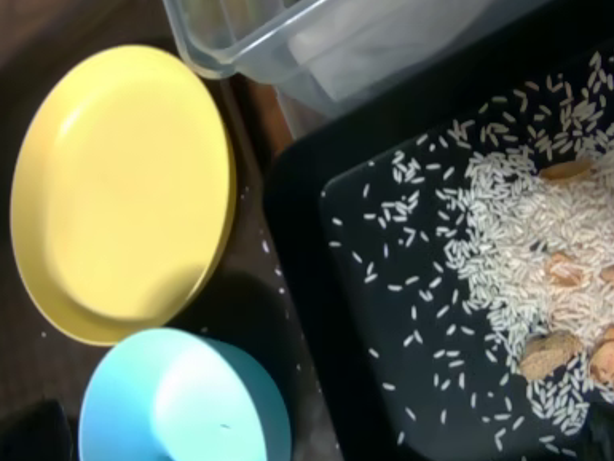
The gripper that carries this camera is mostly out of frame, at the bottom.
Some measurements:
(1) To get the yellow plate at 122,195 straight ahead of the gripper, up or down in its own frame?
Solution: down
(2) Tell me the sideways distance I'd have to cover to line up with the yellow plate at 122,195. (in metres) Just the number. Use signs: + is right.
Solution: -0.127
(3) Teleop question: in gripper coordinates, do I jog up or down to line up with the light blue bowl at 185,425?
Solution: down
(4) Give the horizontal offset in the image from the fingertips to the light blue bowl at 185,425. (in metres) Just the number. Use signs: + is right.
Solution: -0.077
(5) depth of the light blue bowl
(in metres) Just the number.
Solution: 0.298
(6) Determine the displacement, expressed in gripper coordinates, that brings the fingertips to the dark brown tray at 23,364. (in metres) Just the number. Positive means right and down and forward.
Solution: [-0.214, 0.154, 0.232]
